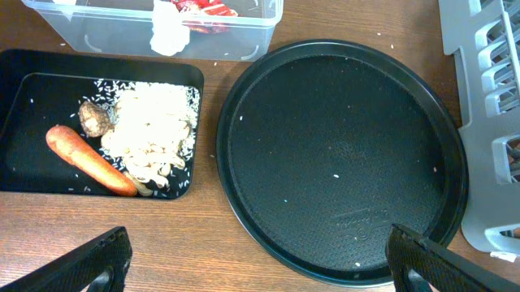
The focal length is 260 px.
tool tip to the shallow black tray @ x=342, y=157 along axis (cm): 26.6
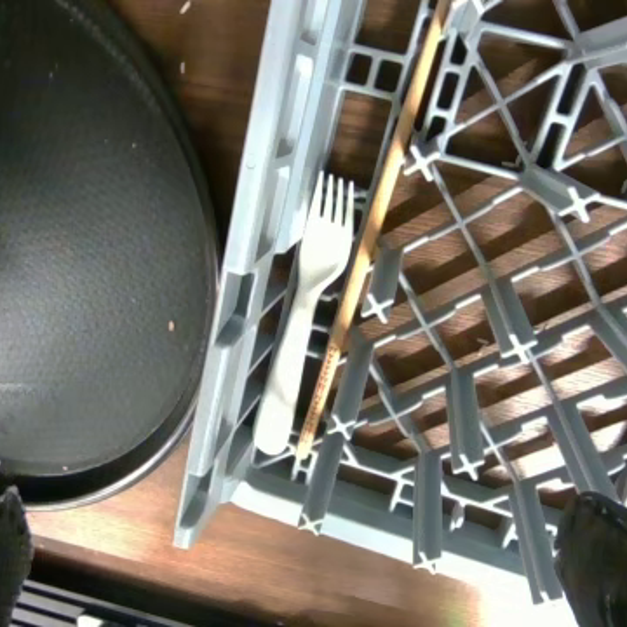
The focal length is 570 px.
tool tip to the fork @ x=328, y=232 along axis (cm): 19.1
